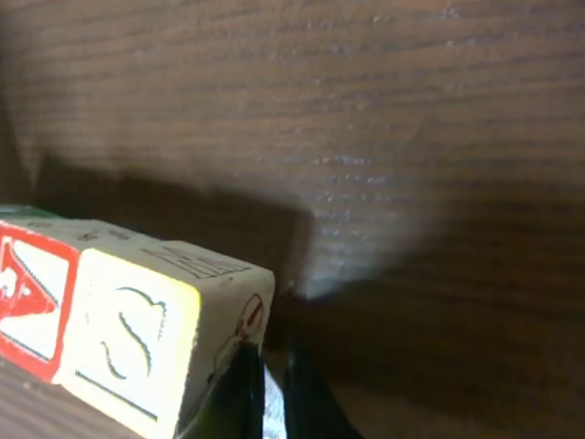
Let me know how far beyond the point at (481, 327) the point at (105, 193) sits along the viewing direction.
Just about 3.7 centimeters.

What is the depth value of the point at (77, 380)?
The point at (77, 380) sits about 8.4 centimeters away.

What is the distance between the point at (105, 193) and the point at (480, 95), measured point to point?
The distance is about 9.7 centimeters.

